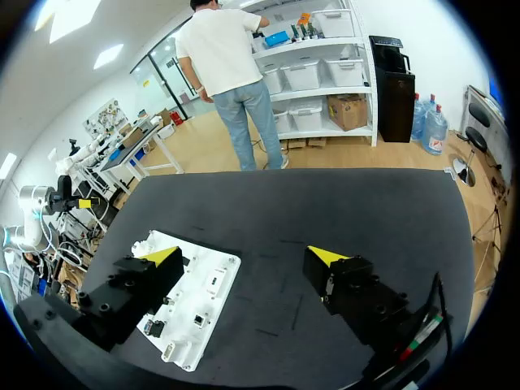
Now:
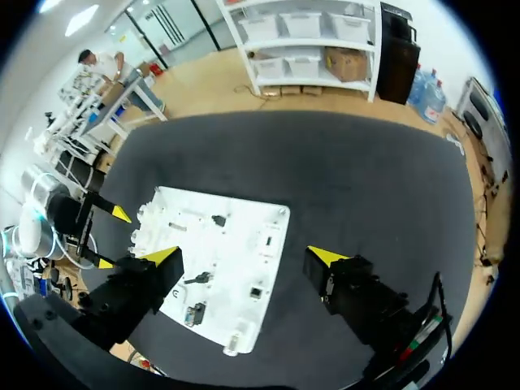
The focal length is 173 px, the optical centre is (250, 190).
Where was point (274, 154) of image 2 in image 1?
[238, 211]
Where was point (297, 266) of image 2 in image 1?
[238, 306]
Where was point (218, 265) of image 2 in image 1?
[180, 295]
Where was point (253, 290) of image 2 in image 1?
[197, 317]
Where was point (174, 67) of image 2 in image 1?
[193, 117]
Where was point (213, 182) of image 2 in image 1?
[190, 231]
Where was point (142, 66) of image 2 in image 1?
[163, 113]
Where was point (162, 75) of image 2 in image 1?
[181, 124]
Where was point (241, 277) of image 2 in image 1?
[192, 307]
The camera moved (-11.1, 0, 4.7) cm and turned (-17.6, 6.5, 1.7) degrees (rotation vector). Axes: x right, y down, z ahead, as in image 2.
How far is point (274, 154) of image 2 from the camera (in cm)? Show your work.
In image 1: (238, 211)
Lens distortion: small
With the camera's turn undone = (238, 211) rotated by (17.6, -6.5, -1.7) degrees = (218, 158)
Parallax in x = 218 - 274 = -56 px
Pixels from centre = 218 - 250 = -32 px
Depth = (focal length * move right - pixels from centre * move ahead) / parallax = (173 * (-11.1) - (-32) * 4.7) / (-56) = (-1920.3 - (-150.4)) / (-56) = -1769.9 / (-56) = 31.6 cm
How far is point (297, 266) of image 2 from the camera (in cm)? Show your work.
In image 1: (238, 306)
Lens distortion: too large to triangulate
Depth: about 22.1 cm
